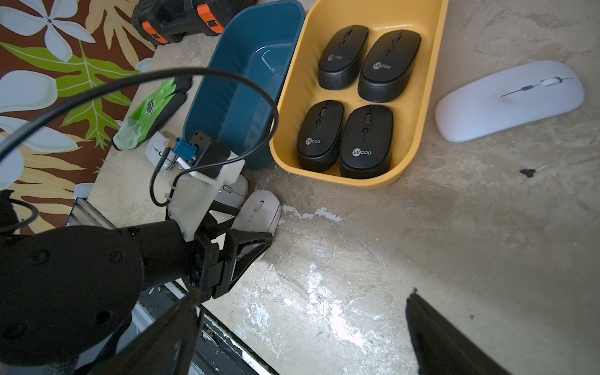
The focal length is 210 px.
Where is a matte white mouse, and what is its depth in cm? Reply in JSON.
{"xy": [532, 91], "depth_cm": 19.4}
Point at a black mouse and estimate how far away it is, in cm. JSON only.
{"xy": [390, 59], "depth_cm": 25.1}
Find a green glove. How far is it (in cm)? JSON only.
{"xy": [157, 108], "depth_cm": 48.6}
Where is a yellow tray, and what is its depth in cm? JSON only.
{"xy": [419, 16], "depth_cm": 26.2}
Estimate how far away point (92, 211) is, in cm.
53.6
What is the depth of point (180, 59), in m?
0.54
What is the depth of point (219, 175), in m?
0.20
